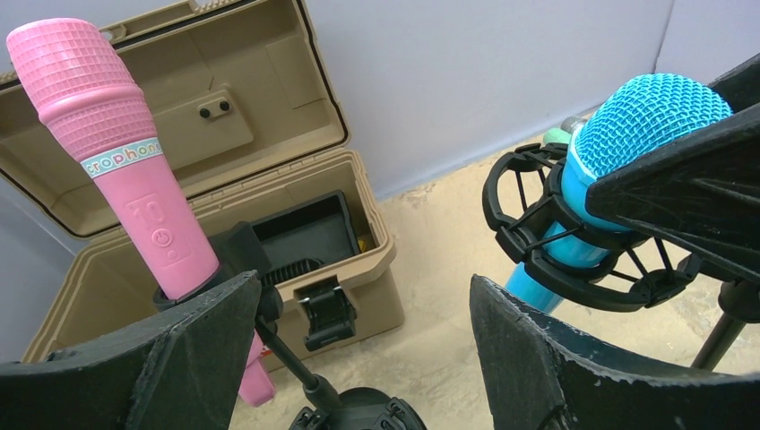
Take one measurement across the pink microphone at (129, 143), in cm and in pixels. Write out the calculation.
Physical size: about 3.8 cm
Opposite edges: (87, 171), (155, 127)
Size in pixels = sqrt((155 - 87)^2 + (171 - 127)^2) = 81 px
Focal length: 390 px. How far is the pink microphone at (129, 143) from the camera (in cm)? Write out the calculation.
Depth = focal length * physical size / size in pixels = 390 * 3.8 / 81 = 18.3 cm
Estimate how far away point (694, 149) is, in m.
0.108
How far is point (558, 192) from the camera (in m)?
0.163
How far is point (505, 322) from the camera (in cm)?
10.4
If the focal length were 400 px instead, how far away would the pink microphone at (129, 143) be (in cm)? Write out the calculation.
Depth = focal length * physical size / size in pixels = 400 * 3.8 / 81 = 18.8 cm
